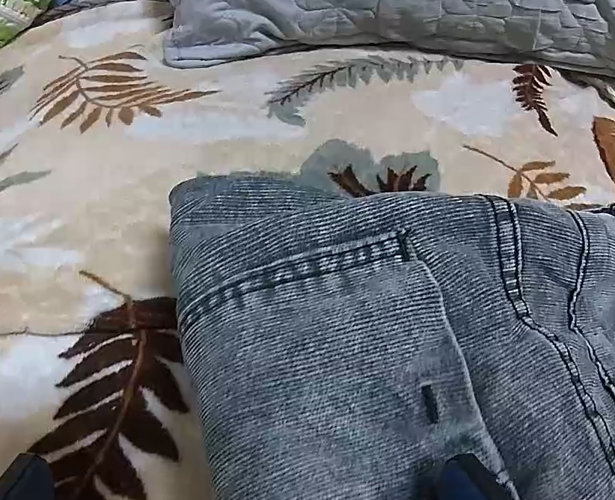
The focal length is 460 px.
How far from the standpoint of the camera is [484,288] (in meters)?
0.14

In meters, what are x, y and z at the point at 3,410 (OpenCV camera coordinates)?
(-0.120, 0.060, 0.145)

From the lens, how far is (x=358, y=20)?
15.46 inches

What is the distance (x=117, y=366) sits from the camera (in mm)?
167

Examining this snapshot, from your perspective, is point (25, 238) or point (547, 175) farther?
point (547, 175)

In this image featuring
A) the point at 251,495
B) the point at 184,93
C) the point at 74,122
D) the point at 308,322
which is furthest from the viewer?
the point at 184,93

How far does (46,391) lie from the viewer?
15.4cm

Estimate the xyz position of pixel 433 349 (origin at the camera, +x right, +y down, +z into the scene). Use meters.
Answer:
(0.036, 0.027, 0.126)

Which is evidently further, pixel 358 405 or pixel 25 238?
pixel 25 238

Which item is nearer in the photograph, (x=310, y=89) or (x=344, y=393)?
(x=344, y=393)

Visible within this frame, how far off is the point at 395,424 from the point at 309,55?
0.37 m

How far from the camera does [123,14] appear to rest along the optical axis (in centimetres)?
43.6

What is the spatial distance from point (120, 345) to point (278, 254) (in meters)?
0.08

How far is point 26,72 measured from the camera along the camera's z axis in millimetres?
368

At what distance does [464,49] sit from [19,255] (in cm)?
43.6

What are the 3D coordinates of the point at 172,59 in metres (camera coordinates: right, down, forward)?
(-0.115, -0.177, 0.380)

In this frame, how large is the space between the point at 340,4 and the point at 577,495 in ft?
1.32

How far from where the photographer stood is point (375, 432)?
0.366ft

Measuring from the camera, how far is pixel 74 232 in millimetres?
219

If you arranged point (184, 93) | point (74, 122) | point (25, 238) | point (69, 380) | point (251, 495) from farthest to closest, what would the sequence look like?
point (184, 93) > point (74, 122) > point (25, 238) > point (69, 380) > point (251, 495)

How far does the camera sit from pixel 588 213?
0.582 feet

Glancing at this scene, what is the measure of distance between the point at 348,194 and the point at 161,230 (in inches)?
4.17
